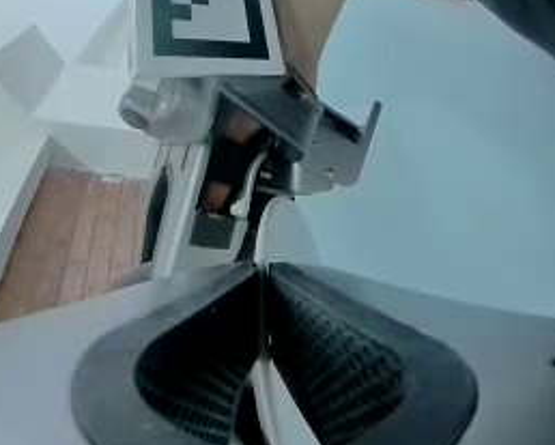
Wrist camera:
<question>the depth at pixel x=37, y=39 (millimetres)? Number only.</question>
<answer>886</answer>
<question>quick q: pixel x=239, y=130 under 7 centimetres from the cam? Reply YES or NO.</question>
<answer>NO</answer>
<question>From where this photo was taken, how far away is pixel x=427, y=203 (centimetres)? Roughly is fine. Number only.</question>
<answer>43</answer>
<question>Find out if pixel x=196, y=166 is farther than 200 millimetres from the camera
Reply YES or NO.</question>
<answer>NO</answer>
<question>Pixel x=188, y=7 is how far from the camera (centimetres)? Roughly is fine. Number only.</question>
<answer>11</answer>
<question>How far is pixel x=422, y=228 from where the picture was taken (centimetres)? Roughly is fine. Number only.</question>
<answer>44</answer>
